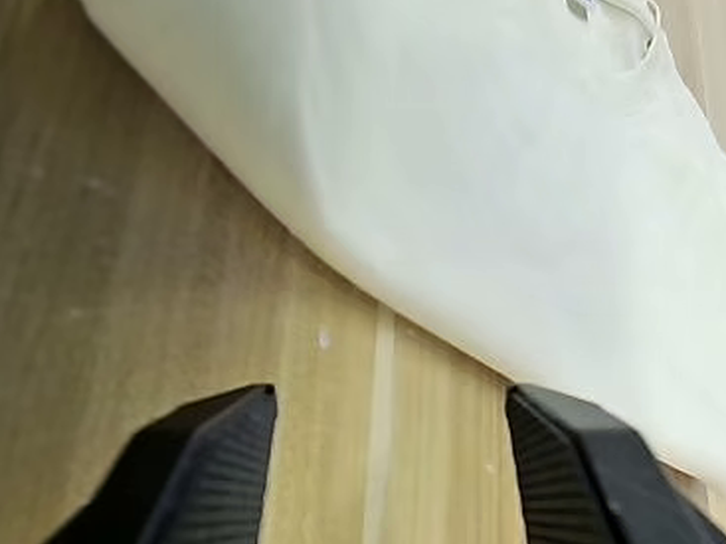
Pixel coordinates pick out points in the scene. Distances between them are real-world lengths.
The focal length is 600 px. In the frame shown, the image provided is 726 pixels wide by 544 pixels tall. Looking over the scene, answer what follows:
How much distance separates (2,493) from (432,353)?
0.362 feet

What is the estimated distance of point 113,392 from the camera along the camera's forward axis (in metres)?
0.103

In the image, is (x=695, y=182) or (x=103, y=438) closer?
(x=103, y=438)

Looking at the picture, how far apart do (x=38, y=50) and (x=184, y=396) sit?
67mm

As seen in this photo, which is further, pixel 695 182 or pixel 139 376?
pixel 695 182

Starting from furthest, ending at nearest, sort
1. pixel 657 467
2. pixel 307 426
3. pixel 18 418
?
pixel 307 426 → pixel 18 418 → pixel 657 467

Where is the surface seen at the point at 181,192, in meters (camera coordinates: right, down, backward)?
(-0.037, -0.016, -0.123)

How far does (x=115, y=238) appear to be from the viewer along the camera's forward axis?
0.111m

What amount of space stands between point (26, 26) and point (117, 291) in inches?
1.93

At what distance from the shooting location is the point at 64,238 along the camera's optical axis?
10.5 cm

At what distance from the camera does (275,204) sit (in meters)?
0.130

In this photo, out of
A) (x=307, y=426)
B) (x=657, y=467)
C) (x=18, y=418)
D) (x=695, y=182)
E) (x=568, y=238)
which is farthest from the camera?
(x=695, y=182)

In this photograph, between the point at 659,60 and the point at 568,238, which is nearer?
the point at 568,238

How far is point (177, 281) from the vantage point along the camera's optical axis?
117mm

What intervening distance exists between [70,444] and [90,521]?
1.68 inches

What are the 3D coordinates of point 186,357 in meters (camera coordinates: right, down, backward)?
(-0.034, 0.016, -0.114)

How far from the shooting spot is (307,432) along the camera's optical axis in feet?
0.427

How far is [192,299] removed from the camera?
119 mm

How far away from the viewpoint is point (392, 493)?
14.3 cm

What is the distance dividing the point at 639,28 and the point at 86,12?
0.845 feet

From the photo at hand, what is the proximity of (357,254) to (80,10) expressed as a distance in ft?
0.233

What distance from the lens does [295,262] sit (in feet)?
0.460

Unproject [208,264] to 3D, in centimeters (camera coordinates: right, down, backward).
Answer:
(-3.2, -0.2, -12.3)
